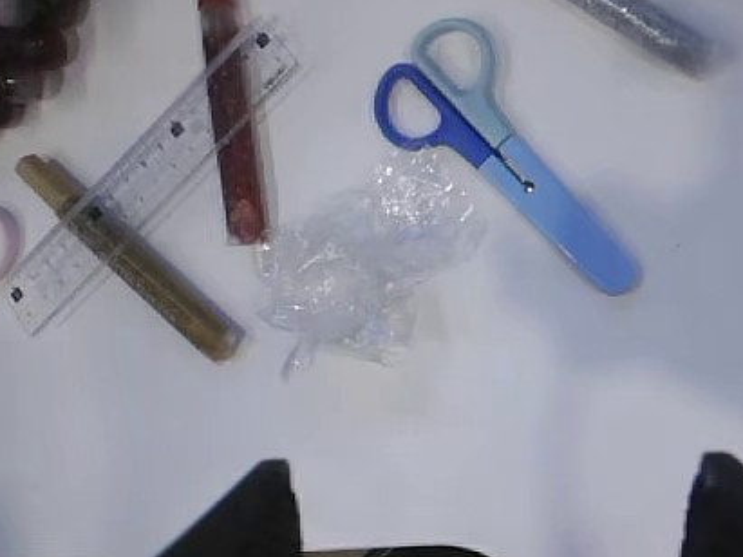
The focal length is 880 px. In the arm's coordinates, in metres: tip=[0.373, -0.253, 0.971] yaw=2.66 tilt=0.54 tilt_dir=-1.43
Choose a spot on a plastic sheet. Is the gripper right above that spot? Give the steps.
Plastic sheet: at (357, 266)
Going straight down, the gripper lands at: (661, 370)
Gap right in the picture ≈ -0.108 m
Gap up in the picture ≈ 0.037 m
Picture right, in the arm's axes = (cos(yaw), sin(yaw)) = (cos(2.66), sin(2.66)) = (-0.886, 0.463)
Picture up, in the arm's axes = (-sin(yaw), cos(yaw)) = (-0.463, -0.886)
Move = gap right × picture right + gap up × picture up = -0.108 × (-0.886, 0.463) + 0.037 × (-0.463, -0.886) = (0.079, -0.083) m
Goal = tip + move = (0.373, -0.253) + (0.079, -0.083) = (0.452, -0.336) m
Length of the move = √(0.079² + (-0.083)²) = 0.115 m
Lined up (within 0.02 m)? 0.115 ≥ 0.02, so no
